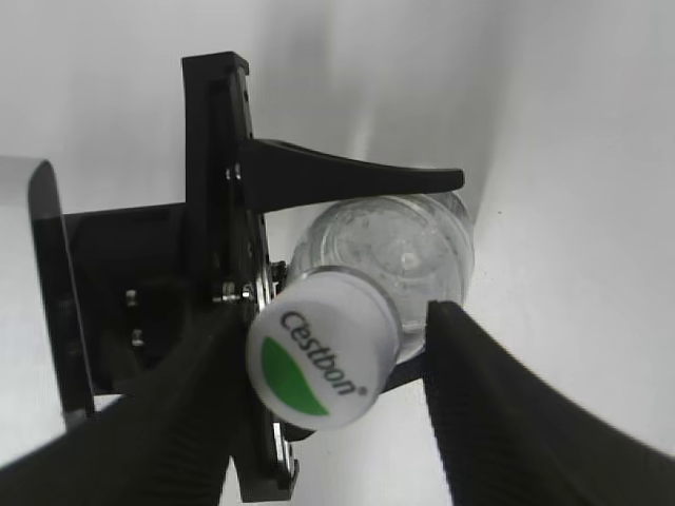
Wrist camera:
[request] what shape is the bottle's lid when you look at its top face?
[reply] round, like a disc
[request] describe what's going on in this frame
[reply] A clear plastic bottle with a Cestbon lid is held in a black gripper mechanism with metal screws. Two blurry dark fingers reach in from the bottom edge, close to the bottle's lid. The background is a plain pale surface with soft shadows.
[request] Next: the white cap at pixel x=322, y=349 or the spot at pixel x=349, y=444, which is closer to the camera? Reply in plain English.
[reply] The white cap at pixel x=322, y=349, it seems.
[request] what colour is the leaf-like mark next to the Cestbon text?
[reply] The leaf-like mark is green.
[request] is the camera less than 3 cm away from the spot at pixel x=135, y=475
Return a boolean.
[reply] false
